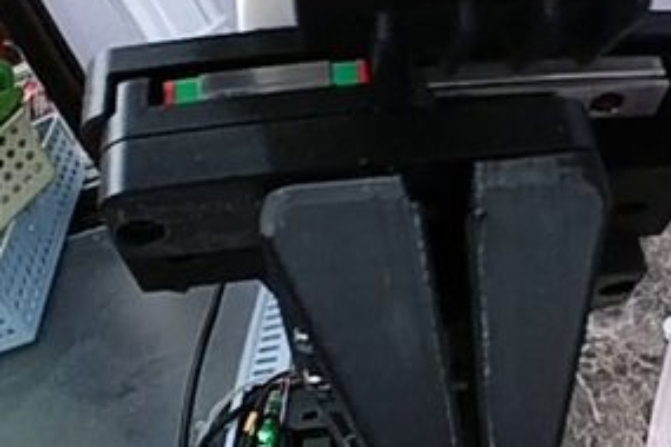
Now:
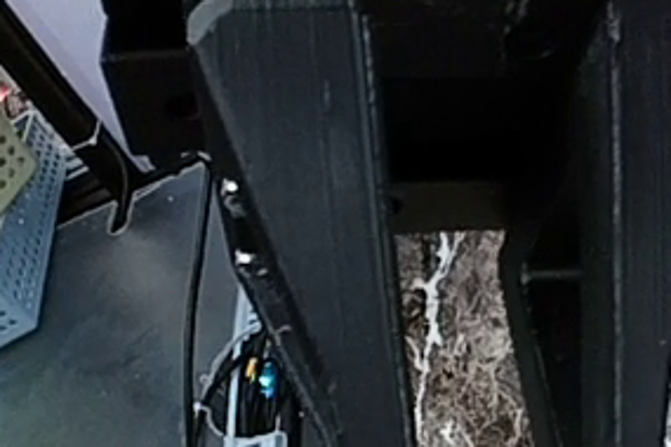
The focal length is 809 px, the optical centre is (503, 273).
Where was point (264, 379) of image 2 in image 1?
[262, 435]
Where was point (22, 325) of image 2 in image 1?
[19, 336]
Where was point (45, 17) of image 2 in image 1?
[81, 24]
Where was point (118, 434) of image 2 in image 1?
out of view
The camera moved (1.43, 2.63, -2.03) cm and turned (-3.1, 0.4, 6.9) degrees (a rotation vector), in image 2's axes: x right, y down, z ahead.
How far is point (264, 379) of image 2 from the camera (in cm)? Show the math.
Same point in image 1: (262, 435)
Lens distortion: too large to triangulate
Depth by eye ~ 55.3 cm
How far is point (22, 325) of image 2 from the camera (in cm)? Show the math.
Same point in image 1: (19, 336)
Lens distortion: too large to triangulate
Depth by eye ~ 67.1 cm
